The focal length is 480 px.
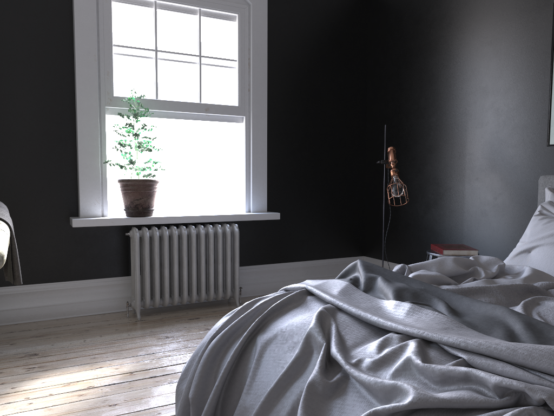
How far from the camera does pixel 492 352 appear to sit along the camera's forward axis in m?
1.47

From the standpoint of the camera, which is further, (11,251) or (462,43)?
(462,43)

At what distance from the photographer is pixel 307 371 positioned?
5.95ft

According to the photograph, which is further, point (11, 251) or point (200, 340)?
point (200, 340)

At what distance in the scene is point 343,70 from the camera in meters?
5.56

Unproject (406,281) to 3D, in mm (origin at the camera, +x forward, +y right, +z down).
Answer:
(2366, 639, 314)

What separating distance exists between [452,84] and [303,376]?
12.1ft

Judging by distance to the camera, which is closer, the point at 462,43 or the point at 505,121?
the point at 505,121

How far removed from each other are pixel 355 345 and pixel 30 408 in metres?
1.91

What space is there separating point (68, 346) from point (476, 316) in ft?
9.73

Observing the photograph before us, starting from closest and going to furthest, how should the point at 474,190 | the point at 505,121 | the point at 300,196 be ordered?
the point at 505,121 → the point at 474,190 → the point at 300,196

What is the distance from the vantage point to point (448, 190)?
15.3 feet

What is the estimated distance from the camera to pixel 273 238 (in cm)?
530

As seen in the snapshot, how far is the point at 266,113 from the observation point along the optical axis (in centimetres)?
500

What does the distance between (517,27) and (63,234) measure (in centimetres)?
429

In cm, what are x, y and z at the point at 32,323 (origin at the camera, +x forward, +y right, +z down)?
(417, -213, 92)

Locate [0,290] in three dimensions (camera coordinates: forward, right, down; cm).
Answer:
(411, -237, 62)

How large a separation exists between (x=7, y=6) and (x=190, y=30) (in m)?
1.54

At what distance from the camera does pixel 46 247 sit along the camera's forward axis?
4.26 meters

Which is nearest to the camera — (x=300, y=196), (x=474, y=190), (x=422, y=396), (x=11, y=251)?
(x=422, y=396)

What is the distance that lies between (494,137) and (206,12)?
2.94m

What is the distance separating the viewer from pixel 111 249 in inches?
178

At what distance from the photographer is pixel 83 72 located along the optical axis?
4.17 m
